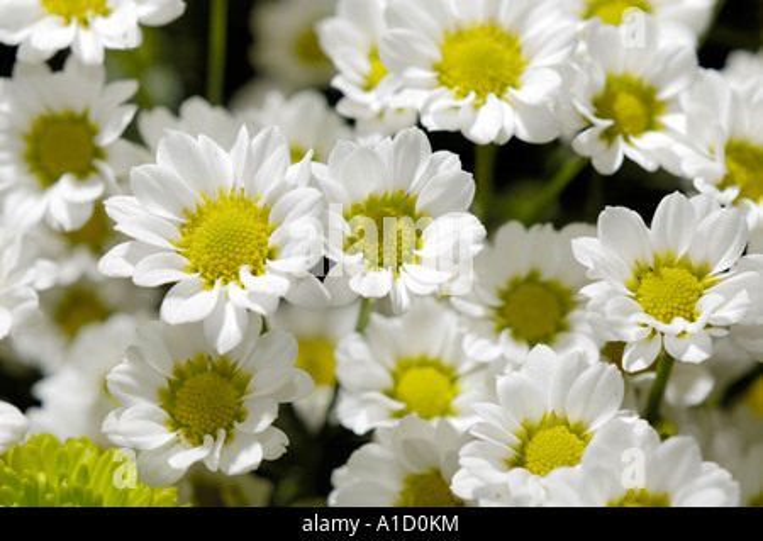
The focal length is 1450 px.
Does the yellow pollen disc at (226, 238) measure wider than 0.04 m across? no
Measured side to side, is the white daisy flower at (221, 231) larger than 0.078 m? no
